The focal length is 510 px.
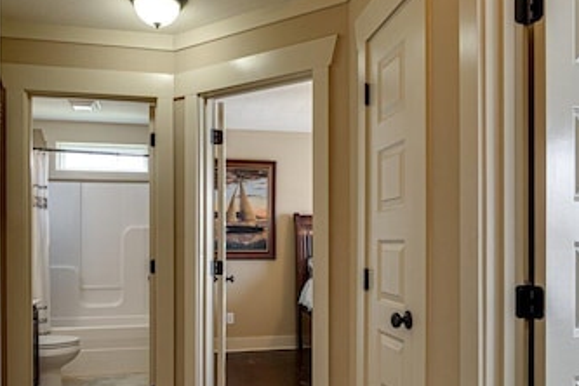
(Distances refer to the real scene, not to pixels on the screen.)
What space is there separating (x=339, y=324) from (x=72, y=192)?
383 centimetres

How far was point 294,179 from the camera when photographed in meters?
5.84

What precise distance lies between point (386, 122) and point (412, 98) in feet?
0.80

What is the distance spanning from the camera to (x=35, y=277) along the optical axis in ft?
14.6

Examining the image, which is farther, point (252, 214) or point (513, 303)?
point (252, 214)

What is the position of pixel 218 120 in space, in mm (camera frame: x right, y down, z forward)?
(-427, -425, 3186)

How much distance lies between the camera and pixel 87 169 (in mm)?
5337

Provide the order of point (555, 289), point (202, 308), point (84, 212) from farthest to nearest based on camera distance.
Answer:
point (84, 212) → point (202, 308) → point (555, 289)

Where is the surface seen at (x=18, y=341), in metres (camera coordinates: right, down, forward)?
(-1.53, 0.85, 2.87)

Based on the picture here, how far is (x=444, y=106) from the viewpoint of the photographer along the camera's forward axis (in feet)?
5.20

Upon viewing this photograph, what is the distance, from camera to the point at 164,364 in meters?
3.00

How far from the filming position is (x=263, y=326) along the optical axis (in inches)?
218

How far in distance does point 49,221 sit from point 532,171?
4862 mm

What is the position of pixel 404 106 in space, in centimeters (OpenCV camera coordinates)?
(42, -31, 188)

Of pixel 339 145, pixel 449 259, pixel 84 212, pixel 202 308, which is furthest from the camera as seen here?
pixel 84 212

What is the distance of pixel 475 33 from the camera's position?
1398 mm

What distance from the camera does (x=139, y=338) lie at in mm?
4830

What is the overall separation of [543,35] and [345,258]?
1335mm

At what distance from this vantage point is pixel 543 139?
133cm

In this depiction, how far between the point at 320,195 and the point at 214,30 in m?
1.23

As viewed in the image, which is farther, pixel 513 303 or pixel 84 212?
pixel 84 212

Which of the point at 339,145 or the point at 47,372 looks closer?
the point at 339,145

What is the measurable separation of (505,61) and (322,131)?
122 centimetres
